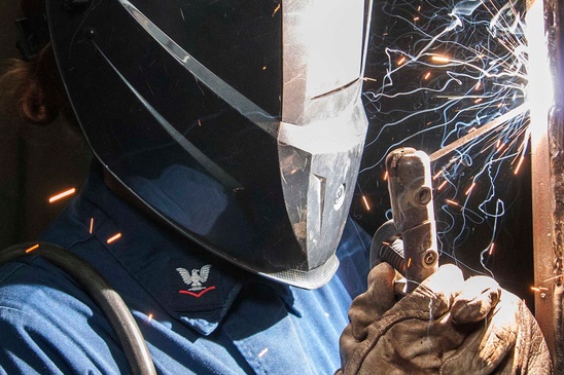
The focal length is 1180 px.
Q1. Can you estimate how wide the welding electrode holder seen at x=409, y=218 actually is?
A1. approximately 3.3 cm

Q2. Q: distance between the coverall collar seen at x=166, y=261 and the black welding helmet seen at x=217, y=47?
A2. approximately 16.8 cm

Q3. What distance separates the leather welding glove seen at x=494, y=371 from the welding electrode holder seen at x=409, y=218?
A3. approximately 11.8 cm

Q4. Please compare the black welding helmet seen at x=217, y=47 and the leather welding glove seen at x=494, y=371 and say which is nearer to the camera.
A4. the leather welding glove

